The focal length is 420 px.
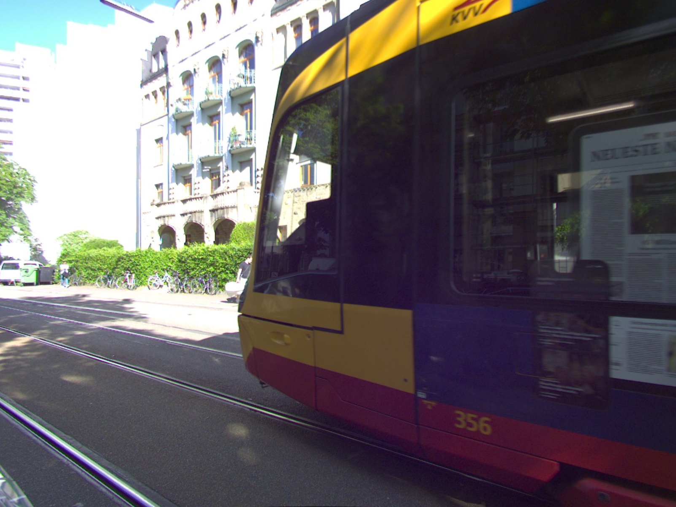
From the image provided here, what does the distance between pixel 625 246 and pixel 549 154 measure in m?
0.54

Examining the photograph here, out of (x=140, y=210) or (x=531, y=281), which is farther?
(x=140, y=210)

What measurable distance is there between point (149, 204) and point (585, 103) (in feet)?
112

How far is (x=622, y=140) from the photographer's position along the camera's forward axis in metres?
2.03

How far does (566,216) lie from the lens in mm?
2073

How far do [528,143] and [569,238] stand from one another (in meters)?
0.53

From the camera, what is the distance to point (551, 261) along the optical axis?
210 cm

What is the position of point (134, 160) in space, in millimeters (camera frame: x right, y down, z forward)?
(-18911, -8347, 38195)

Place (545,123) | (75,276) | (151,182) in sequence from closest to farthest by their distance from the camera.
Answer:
(545,123) → (75,276) → (151,182)

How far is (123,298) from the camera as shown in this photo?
720 inches

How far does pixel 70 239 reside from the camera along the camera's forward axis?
1508 inches

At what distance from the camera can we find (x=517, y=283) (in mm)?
2199

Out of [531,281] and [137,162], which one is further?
[137,162]

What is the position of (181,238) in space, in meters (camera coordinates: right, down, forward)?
(-9.90, -0.96, 26.22)

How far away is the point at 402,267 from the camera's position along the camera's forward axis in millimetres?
2740

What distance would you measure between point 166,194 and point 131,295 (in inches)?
522

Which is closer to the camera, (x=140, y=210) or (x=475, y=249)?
(x=475, y=249)

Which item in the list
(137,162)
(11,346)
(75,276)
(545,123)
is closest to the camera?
(545,123)

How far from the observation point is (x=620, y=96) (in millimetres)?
2017

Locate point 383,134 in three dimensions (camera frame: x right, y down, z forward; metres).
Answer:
(0.33, -0.85, 3.11)

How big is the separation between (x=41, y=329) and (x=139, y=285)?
40.3 ft

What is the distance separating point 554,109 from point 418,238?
3.29ft

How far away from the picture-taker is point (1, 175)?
3793 cm
